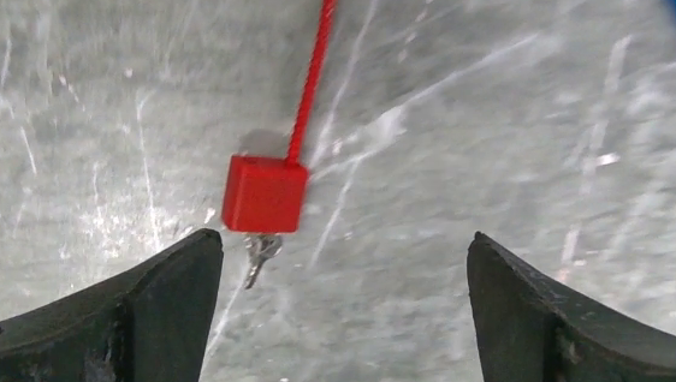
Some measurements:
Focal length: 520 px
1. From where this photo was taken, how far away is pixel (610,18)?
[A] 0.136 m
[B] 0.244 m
B
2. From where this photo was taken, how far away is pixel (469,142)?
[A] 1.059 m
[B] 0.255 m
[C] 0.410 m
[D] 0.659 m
B
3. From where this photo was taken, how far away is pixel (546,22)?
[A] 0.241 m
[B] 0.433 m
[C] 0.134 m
A
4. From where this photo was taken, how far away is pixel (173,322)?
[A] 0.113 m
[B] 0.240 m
A
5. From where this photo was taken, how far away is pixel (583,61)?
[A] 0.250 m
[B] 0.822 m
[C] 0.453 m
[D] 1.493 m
A
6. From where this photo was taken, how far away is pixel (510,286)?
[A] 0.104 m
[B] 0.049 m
A
